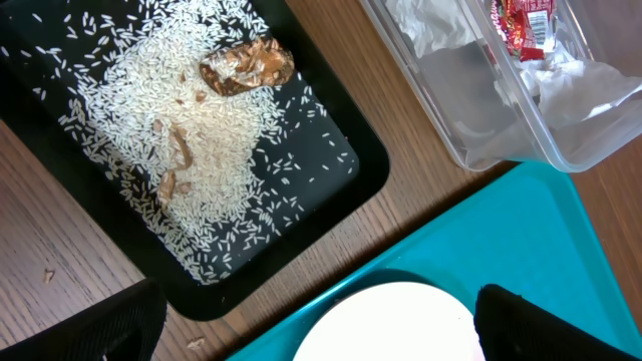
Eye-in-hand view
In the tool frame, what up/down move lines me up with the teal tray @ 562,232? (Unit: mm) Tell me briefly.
Move 119 millimetres down.
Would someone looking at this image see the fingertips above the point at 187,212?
No.
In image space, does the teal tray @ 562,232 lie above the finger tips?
Yes.
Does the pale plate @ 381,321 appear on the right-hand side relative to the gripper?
Yes
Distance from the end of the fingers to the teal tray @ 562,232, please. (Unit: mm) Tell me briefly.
Estimated at 340 millimetres.
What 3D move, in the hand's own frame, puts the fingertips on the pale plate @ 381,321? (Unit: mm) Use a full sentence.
The gripper should go 53 millimetres right, 165 millimetres down and 132 millimetres forward.
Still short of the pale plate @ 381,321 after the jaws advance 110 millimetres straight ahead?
Yes
